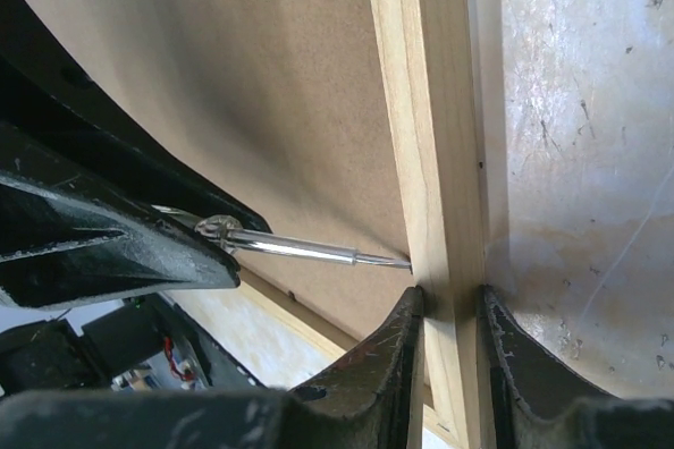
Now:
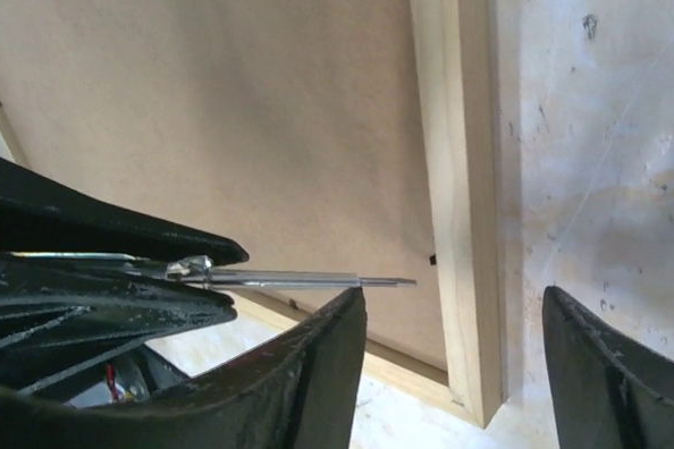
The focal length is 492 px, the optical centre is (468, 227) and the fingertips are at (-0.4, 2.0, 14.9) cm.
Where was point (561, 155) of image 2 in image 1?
[609, 167]
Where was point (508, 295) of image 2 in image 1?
[542, 331]
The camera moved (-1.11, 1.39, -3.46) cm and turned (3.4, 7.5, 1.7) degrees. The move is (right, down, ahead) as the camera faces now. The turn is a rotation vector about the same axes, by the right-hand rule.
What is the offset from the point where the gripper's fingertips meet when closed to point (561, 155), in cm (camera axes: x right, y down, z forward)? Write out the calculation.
In image 1: (609, 167)
Lens distortion: small
Without the rotation = (609, 167) rotated by (-3.4, -7.5, -1.7) degrees = (540, 195)
Shift in y = 195 − 155 = 40 px
Pixels from centre = 195 − 227 = -32 px
Depth = (focal length × move down − pixels from centre × move ahead) / shift = (492 × 1.39 − (-32) × (-3.46)) / 40 = (683.88 − 110.72) / 40 = 573.16 / 40 = 14.3 cm
Right of the camera = (x − centre x) × depth / focal length = (561 − 468) × 14.3 / 492 = 2.7 cm
Down from the camera = (y − centre y) × depth / focal length = (155 − 227) × 14.3 / 492 = -2.1 cm
From the fingertips = (right, down, depth) − fingertips = (2.7, -2.1, 14.3) − (-0.4, 2.0, 14.9) = (3.1, -4.1, -0.6) cm
Is that point where the fingertips would close? no
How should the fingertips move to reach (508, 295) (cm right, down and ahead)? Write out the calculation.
In image 1: (542, 331)
Lens distortion: small
Without the rotation = (542, 331) rotated by (-3.4, -7.5, -1.7) degrees = (481, 359)
Shift in y = 359 − 295 = 64 px
Pixels from centre = 359 − 227 = 132 px
Depth = (focal length × move down − pixels from centre × move ahead) / shift = (492 × 1.39 − 132 × (-3.46)) / 64 = (683.88 − (-456.72)) / 64 = 1140.6 / 64 = 17.8 cm
Right of the camera = (x − centre x) × depth / focal length = (508 − 468) × 17.8 / 492 = 1.4 cm
Down from the camera = (y − centre y) × depth / focal length = (295 − 227) × 17.8 / 492 = 2.5 cm
From the fingertips = (right, down, depth) − fingertips = (1.4, 2.5, 17.8) − (-0.4, 2.0, 14.9) = (1.8, 0.5, 2.9) cm
Is that point where the fingertips would close? no
